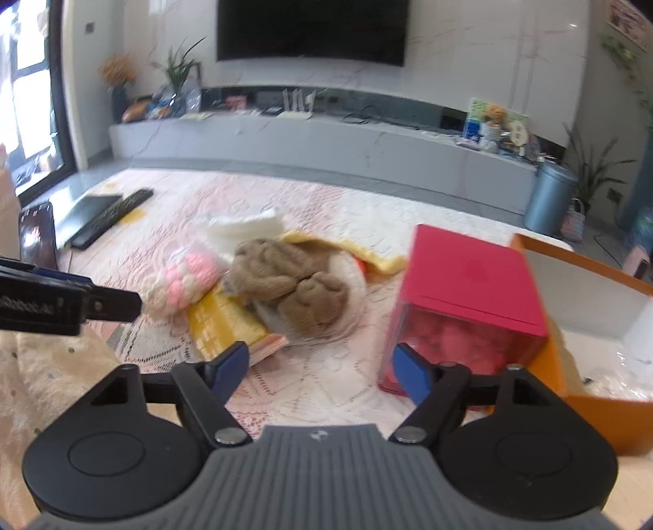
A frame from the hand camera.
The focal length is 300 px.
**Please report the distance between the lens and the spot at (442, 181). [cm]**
roughly 160.7 centimetres

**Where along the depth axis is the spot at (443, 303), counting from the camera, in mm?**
roughly 199 millimetres

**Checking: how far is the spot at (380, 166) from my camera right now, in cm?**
roughly 165.5 centimetres

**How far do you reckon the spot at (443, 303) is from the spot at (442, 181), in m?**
roughly 1.632 metres

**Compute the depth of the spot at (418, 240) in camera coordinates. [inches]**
roughly 10.2 inches

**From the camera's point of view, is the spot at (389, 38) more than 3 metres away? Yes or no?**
no

